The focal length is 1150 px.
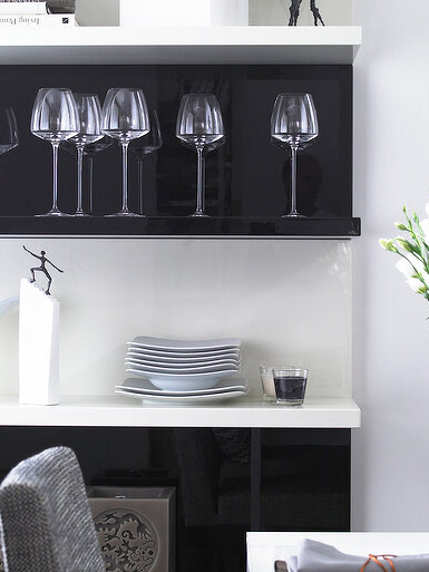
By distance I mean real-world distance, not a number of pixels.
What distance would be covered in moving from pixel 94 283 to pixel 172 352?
0.32 metres

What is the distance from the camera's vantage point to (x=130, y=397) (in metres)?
2.73

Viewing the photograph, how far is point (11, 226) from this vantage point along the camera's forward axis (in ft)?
8.41

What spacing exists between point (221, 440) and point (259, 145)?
714mm

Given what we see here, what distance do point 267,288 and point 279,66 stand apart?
538 mm

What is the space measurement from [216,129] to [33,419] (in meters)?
0.75

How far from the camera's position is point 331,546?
1599 mm

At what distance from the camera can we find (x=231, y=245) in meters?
2.80

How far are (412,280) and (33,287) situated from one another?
43.3 inches

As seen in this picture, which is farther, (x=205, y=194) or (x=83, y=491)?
(x=205, y=194)

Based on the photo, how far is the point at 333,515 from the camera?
2.67 m

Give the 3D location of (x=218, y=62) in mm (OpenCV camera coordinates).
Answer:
(11, -540, 2792)

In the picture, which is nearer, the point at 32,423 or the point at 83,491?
the point at 83,491

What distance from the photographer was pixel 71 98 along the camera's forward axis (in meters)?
2.55

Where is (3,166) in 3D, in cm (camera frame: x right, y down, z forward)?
(-52, -29, 284)

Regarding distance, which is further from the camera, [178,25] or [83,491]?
[178,25]

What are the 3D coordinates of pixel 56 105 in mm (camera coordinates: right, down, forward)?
(-348, -397, 2540)

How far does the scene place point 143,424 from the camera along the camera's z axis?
251 centimetres

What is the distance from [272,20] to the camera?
281cm

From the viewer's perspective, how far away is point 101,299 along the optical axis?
2.83 meters

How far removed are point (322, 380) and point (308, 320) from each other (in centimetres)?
15
